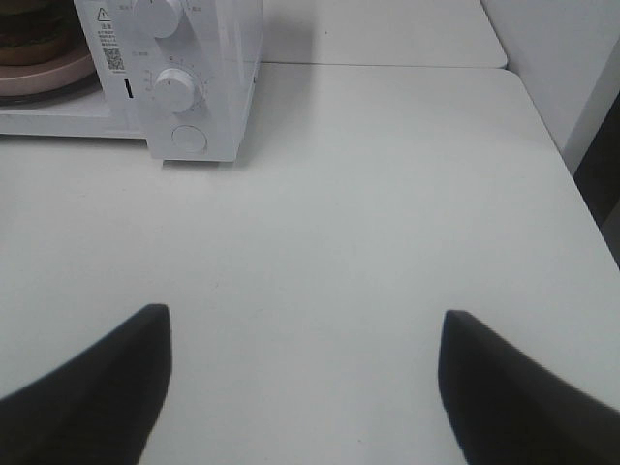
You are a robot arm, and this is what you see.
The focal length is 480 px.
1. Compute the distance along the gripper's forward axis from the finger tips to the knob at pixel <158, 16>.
32.9 cm
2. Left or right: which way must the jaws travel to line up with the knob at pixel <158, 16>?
Left
